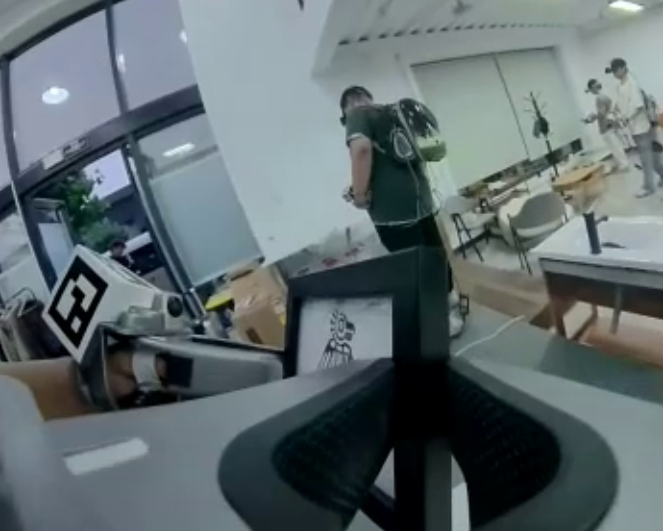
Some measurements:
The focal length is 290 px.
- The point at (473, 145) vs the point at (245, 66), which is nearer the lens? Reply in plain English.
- Looks like the point at (245, 66).
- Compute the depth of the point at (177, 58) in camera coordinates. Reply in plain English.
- Roughly 279 cm.
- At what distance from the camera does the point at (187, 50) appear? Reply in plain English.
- 278 cm or so.
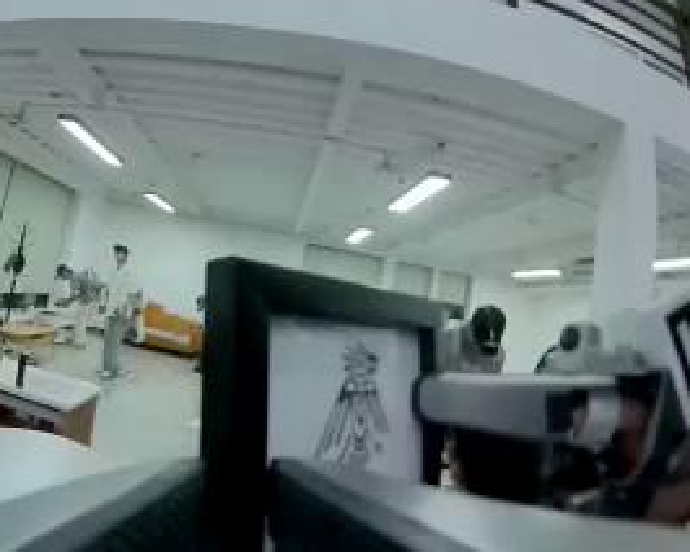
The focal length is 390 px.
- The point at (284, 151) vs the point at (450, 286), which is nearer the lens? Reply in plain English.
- Looks like the point at (284, 151).
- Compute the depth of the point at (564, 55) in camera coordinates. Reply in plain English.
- Roughly 189 cm.
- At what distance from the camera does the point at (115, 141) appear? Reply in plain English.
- 376 cm or so.
